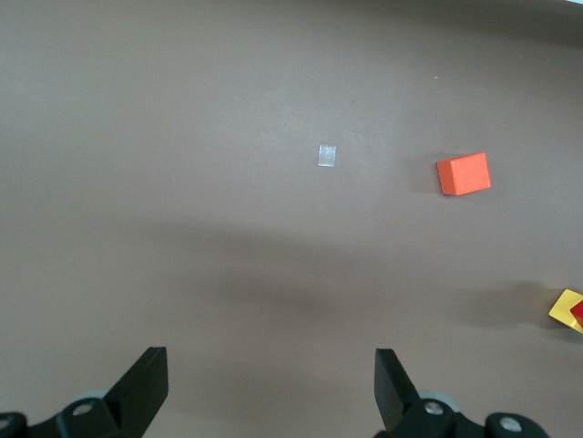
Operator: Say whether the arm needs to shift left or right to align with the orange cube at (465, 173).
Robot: right
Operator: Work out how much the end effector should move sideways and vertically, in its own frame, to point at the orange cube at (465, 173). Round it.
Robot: 24 cm right, then 10 cm up
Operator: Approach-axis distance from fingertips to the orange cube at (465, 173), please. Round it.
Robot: 33 cm
